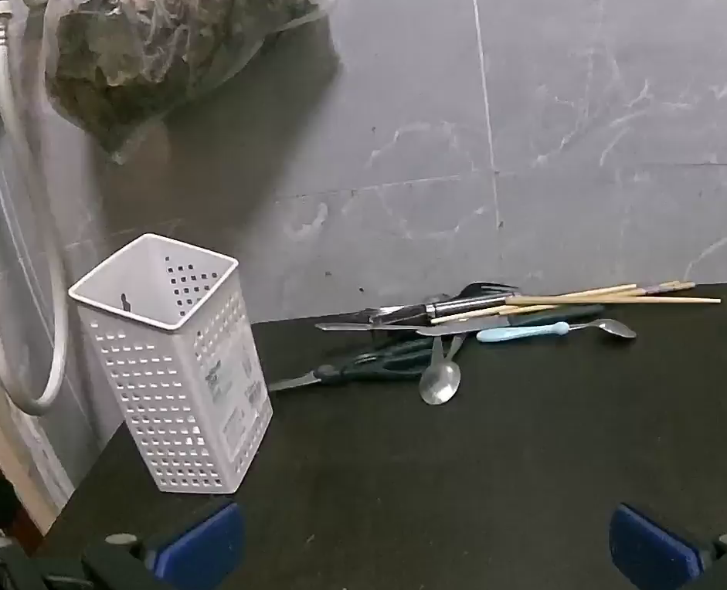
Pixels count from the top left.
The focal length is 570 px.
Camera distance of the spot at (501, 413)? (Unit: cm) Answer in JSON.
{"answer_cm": 42.7}

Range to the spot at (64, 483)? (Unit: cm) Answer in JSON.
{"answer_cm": 71.6}

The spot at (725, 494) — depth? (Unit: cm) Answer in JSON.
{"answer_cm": 29.9}

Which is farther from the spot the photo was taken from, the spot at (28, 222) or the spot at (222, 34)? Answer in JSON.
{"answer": "spot at (28, 222)"}

